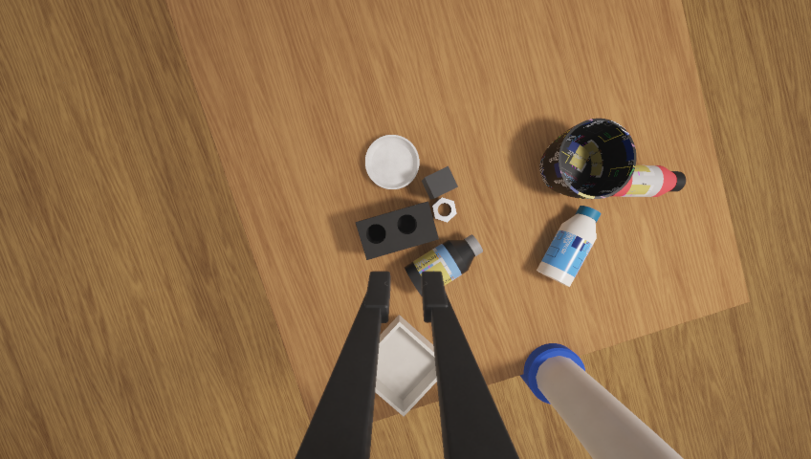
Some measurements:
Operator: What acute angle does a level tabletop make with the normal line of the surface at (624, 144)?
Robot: 2°
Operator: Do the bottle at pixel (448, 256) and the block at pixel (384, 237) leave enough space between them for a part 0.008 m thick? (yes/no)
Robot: yes
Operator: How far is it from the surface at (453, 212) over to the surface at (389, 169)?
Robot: 0.114 m
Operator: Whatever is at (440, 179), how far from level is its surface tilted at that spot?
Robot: 0°
